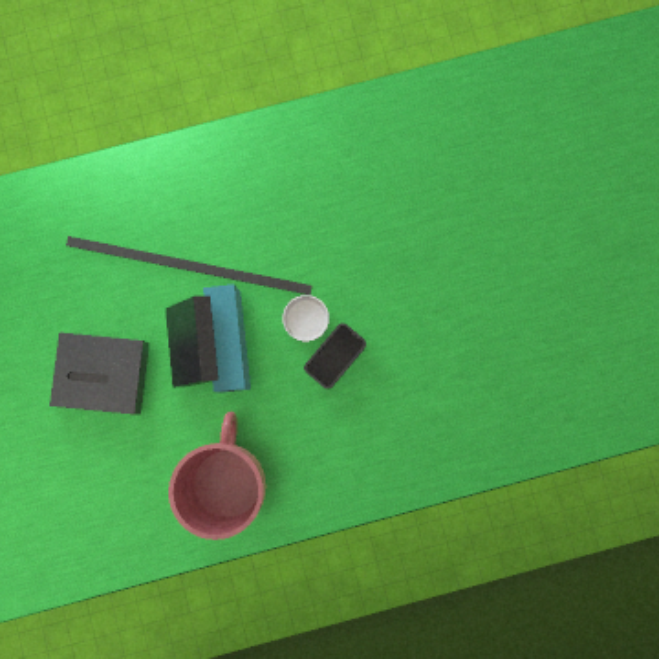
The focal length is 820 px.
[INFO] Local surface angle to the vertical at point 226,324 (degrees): 90
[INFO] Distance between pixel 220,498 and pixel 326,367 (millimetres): 192
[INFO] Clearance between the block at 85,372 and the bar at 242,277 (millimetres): 91
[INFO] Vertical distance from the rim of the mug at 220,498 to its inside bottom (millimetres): 82
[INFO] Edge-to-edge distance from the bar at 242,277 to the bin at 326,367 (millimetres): 50
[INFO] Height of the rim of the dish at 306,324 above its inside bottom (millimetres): 11
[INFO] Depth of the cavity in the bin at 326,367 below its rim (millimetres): 24
